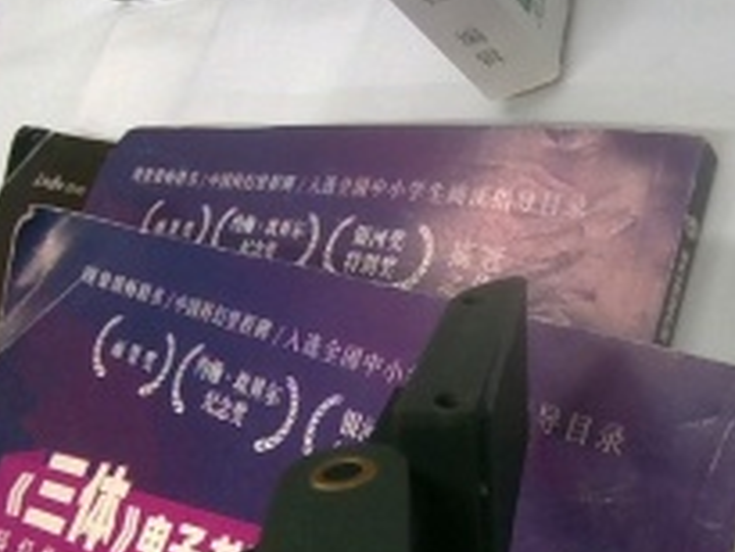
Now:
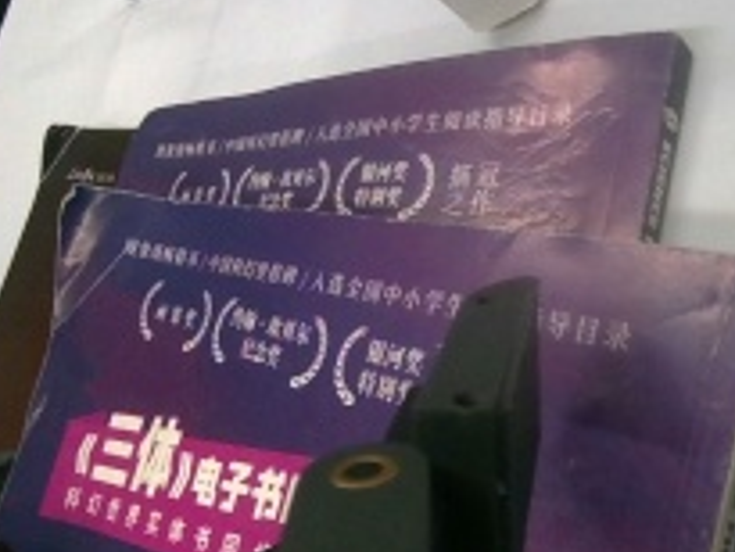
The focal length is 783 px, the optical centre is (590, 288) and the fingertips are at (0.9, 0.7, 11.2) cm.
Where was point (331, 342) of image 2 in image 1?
[303, 406]
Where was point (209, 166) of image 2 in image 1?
[189, 199]
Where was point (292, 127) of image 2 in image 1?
[283, 172]
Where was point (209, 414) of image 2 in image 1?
[162, 467]
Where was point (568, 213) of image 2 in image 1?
[573, 307]
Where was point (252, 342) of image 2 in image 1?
[217, 395]
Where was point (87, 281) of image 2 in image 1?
[38, 306]
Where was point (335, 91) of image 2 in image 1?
[333, 141]
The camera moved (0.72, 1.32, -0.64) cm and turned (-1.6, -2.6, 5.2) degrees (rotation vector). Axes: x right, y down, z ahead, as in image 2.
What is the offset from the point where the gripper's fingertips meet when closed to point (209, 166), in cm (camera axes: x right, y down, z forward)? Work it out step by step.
In image 1: (189, 199)
Lens distortion: small
Without the rotation = (189, 199) rotated by (1.6, 2.6, -5.2) degrees = (225, 213)
Shift in y = 213 - 166 = 47 px
Pixels from centre = 213 - 288 = -75 px
Depth = (focal length × move down - pixels from centre × move ahead) / shift = (783 × 1.32 - (-75) × (-0.64)) / 47 = (1033.56 - 48) / 47 = 985.56 / 47 = 21.0 cm
Right of the camera = (x - centre x) × depth / focal length = (209 - 590) × 21.0 / 783 = -10.2 cm
Down from the camera = (y - centre y) × depth / focal length = (166 - 288) × 21.0 / 783 = -3.3 cm
From the fingertips = (right, down, depth) - fingertips = (-10.2, -3.3, 21.0) - (0.9, 0.7, 11.2) = (-11.1, -4.0, 9.8) cm
Is that point where the fingertips would close? no
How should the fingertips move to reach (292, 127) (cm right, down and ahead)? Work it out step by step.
In image 1: (283, 172)
Lens distortion: small
Without the rotation = (283, 172) rotated by (1.6, 2.6, -5.2) degrees = (312, 178)
Shift in y = 178 - 127 = 51 px
Pixels from centre = 178 - 288 = -110 px
Depth = (focal length × move down - pixels from centre × move ahead) / shift = (783 × 1.32 - (-110) × (-0.64)) / 51 = (1033.56 - 70.4) / 51 = 963.16 / 51 = 18.9 cm
Right of the camera = (x - centre x) × depth / focal length = (292 - 590) × 18.9 / 783 = -7.2 cm
Down from the camera = (y - centre y) × depth / focal length = (127 - 288) × 18.9 / 783 = -3.9 cm
From the fingertips = (right, down, depth) - fingertips = (-7.2, -3.9, 18.9) - (0.9, 0.7, 11.2) = (-8.1, -4.6, 7.7) cm
Is that point where the fingertips would close? no
